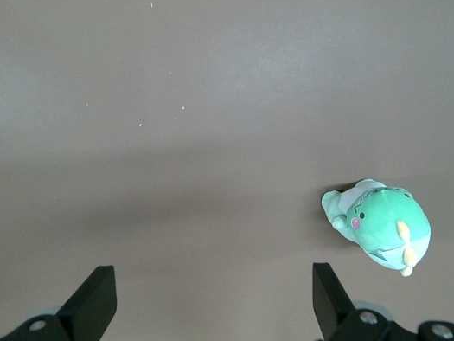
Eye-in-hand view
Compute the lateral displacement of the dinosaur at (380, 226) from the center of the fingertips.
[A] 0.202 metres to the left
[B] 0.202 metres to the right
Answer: B
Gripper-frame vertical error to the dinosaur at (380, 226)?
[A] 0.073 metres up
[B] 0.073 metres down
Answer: B
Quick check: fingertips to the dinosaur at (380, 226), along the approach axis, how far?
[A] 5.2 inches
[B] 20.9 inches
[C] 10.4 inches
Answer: C
